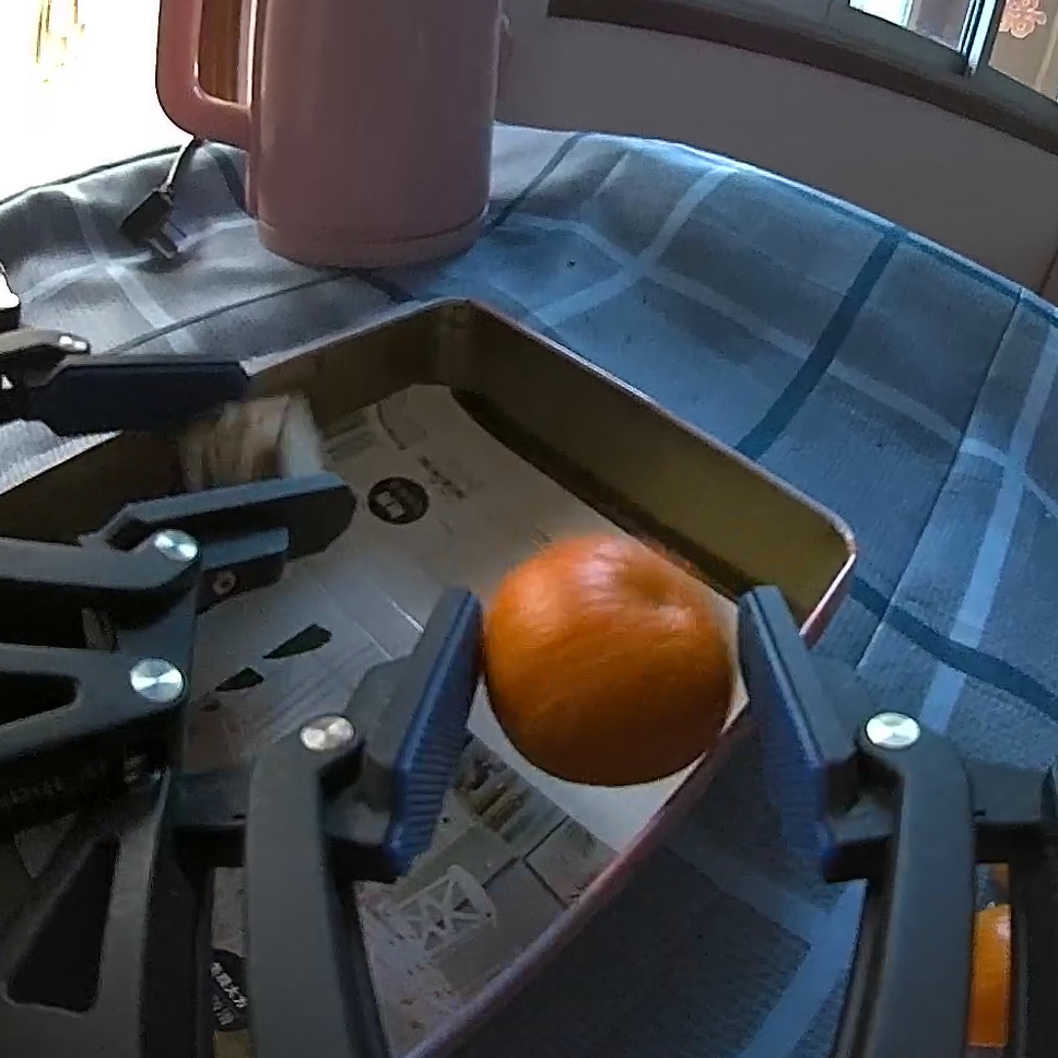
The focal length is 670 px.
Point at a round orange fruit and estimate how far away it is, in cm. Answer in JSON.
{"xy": [607, 657], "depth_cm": 9.6}
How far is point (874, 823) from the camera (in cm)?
6.3
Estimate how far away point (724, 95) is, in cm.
112.7
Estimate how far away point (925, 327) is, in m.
0.29
